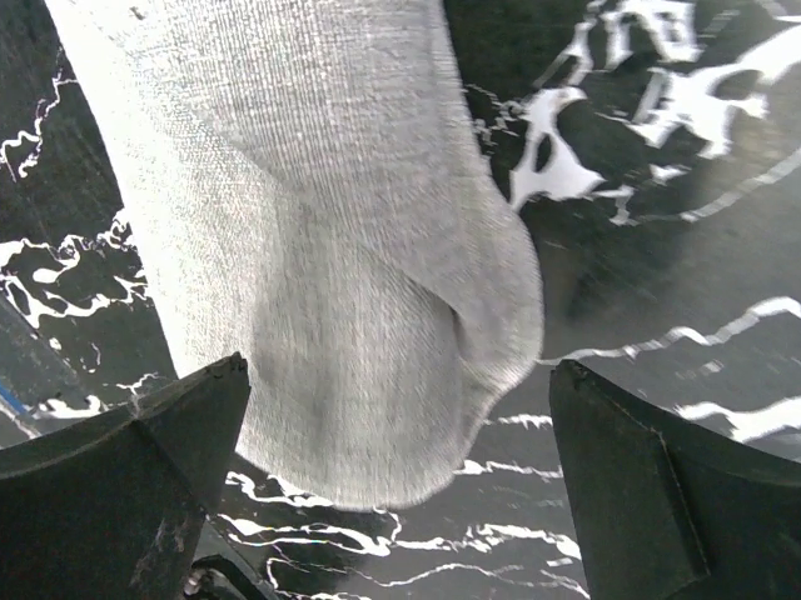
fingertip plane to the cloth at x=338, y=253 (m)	0.006
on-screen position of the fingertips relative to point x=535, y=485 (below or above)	above
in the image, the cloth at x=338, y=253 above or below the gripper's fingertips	above
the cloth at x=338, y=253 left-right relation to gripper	left
